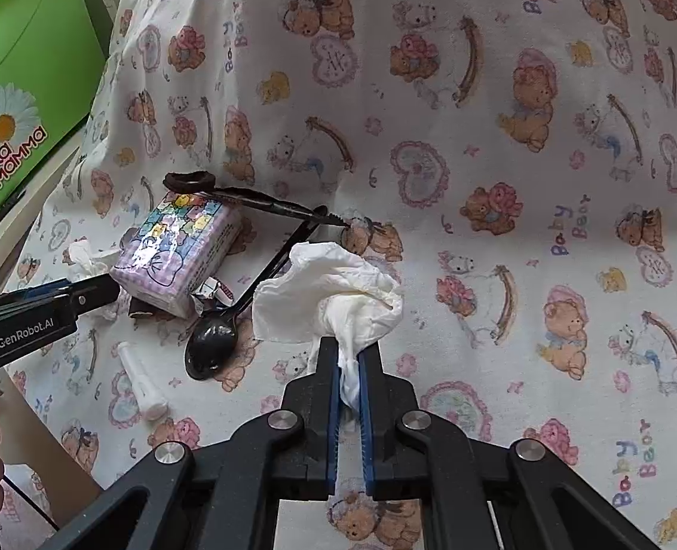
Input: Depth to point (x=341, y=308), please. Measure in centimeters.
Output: roughly 11.8 cm
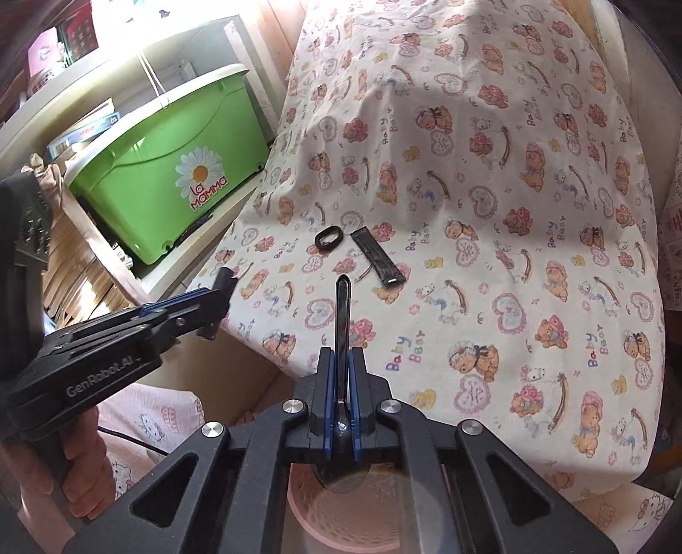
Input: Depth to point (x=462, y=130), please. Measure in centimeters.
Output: roughly 20.0 cm
